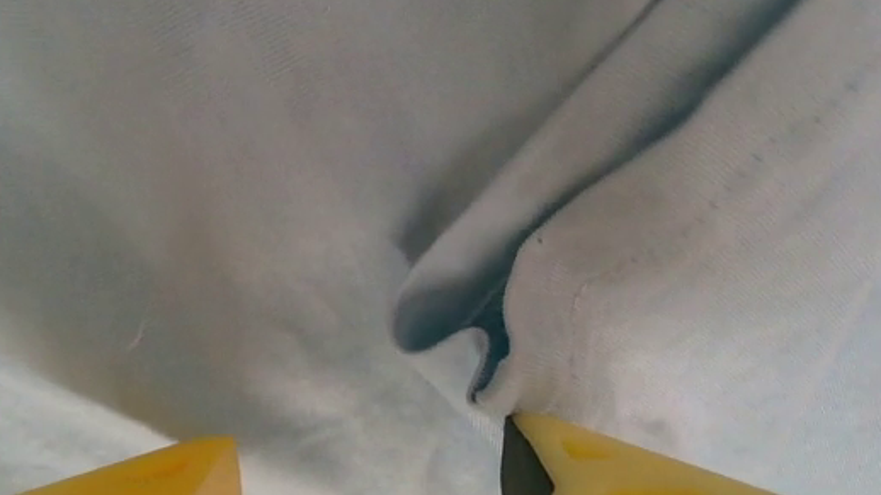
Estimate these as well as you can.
Your fingertips get to the cloth at 196,70 if you move the hand 24 millimetres to the left, 49 millimetres up and 21 millimetres forward.
